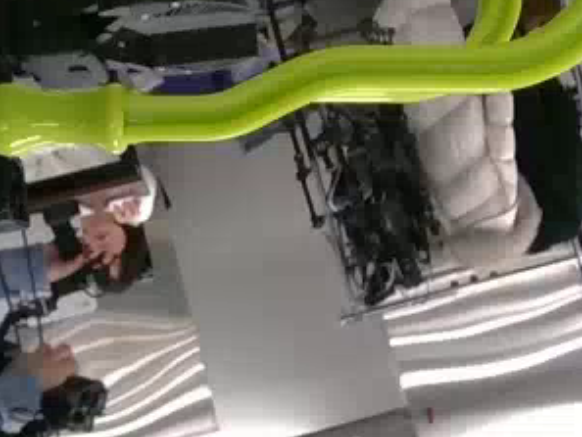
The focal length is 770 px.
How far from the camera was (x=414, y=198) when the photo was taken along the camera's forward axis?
3.437 m

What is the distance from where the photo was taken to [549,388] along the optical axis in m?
3.967

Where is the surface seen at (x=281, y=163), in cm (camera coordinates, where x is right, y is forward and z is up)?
(-6.7, 483.3, 34.7)

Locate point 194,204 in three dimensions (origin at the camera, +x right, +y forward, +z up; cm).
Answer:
(-61.6, 491.4, 9.1)

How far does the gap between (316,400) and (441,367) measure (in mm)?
1047

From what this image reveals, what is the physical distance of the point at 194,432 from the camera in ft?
12.486

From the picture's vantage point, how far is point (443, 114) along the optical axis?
133.96 inches

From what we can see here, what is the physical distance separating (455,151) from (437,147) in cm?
8.9

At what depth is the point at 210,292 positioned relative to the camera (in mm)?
4871

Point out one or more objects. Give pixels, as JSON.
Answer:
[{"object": "handle", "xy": [298, 83]}]

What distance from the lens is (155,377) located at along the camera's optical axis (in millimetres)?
3791

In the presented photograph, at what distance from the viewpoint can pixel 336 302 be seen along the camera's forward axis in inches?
186.48

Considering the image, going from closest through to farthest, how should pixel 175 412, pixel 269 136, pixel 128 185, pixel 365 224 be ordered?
1. pixel 128 185
2. pixel 365 224
3. pixel 175 412
4. pixel 269 136

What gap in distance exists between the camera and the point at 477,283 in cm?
388.2

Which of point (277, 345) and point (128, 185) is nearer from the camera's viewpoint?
point (128, 185)

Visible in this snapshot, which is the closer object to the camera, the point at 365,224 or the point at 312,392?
the point at 365,224

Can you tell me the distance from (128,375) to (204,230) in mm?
1342

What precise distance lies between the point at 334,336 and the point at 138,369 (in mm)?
1370
